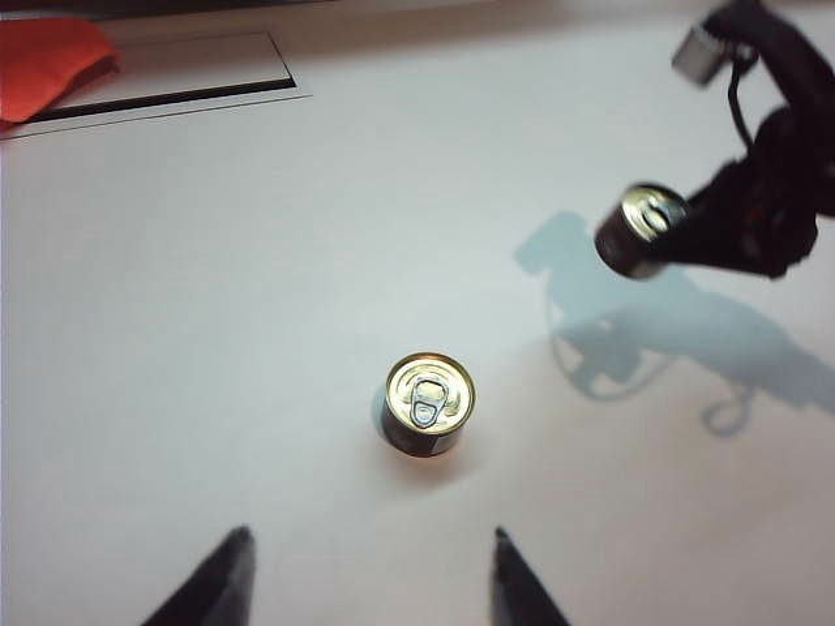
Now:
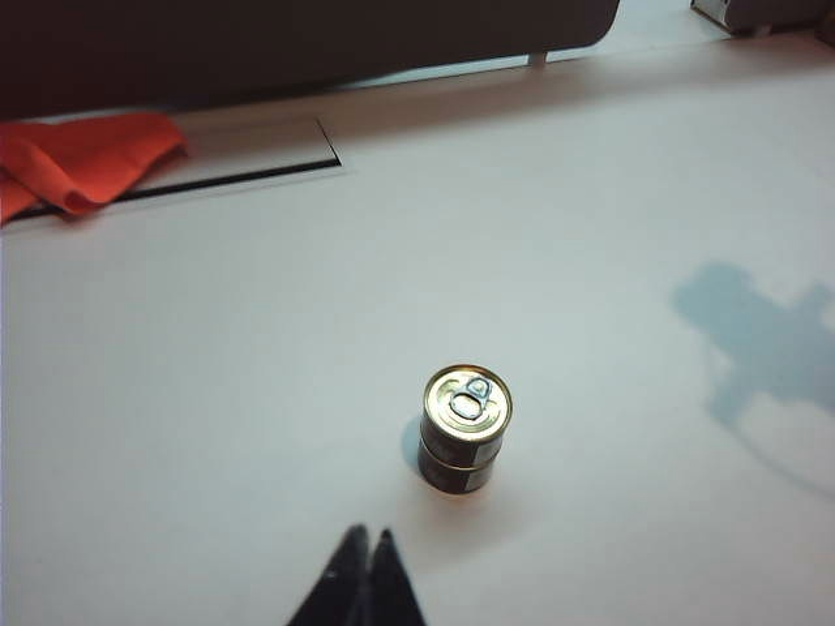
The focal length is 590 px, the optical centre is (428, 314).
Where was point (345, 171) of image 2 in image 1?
[300, 94]
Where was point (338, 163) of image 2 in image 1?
[293, 84]
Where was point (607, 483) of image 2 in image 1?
[581, 442]
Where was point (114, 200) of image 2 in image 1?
[31, 118]
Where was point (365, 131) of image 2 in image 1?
[324, 49]
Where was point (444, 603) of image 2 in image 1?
[411, 571]
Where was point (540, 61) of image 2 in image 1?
out of view
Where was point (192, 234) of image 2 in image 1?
[125, 161]
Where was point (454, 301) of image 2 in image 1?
[422, 246]
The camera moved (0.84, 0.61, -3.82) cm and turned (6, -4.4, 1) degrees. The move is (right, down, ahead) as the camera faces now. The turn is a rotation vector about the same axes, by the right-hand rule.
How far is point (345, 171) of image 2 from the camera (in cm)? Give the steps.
Match in image 1: (300, 94)
Lens distortion: small
Without the rotation = (300, 94) rotated by (-6, 4.4, -1) degrees = (347, 166)
Shift in y = 166 - 171 = -5 px, too small to triangulate
Depth by eye ≈ 62.3 cm
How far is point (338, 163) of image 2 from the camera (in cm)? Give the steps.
Match in image 1: (293, 84)
Lens distortion: small
Without the rotation = (293, 84) rotated by (-6, 4.4, -1) degrees = (340, 157)
Shift in y = 157 - 163 = -6 px, too small to triangulate
Depth by eye ≈ 63.1 cm
